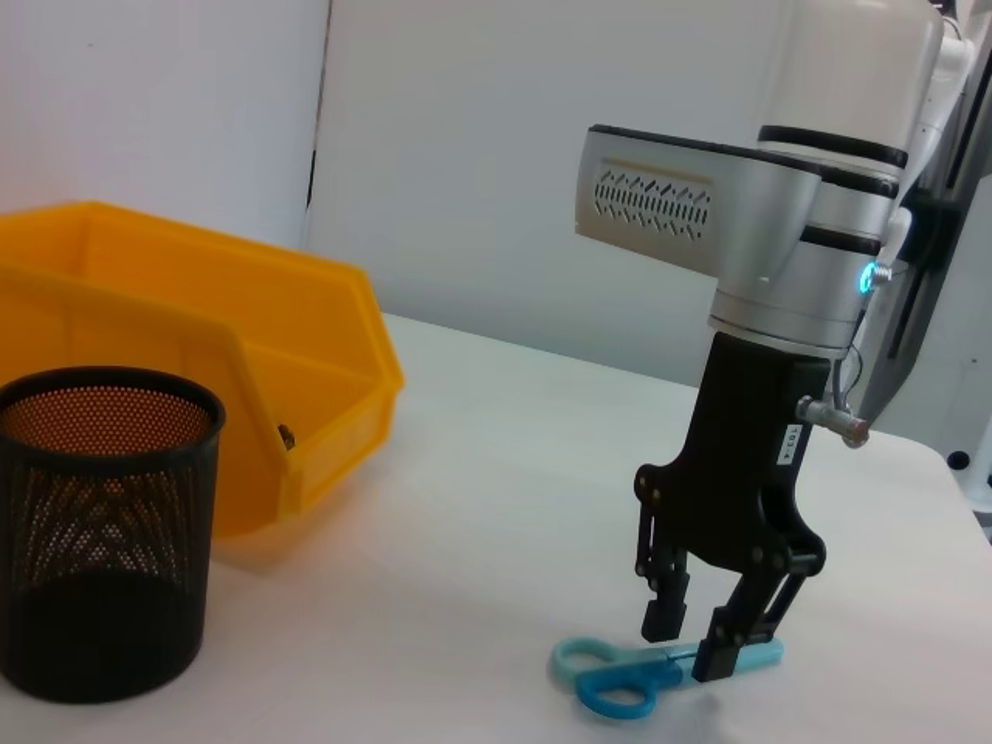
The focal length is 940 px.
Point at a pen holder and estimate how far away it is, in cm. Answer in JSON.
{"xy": [95, 535], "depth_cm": 33.5}
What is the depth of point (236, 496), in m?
0.440
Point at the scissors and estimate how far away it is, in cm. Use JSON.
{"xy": [616, 682], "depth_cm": 41.1}
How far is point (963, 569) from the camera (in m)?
0.587
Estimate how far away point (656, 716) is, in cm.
40.4
